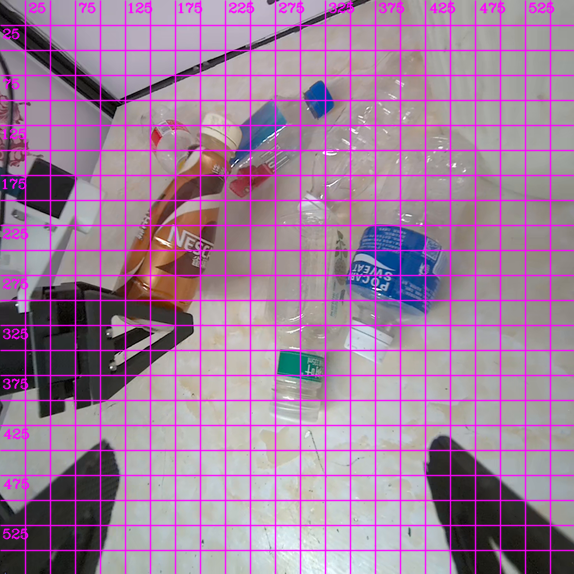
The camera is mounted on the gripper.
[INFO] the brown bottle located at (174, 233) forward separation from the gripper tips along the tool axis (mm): 169
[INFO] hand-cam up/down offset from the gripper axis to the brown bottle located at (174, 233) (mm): up 5
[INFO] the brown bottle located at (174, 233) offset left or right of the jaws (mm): left 78
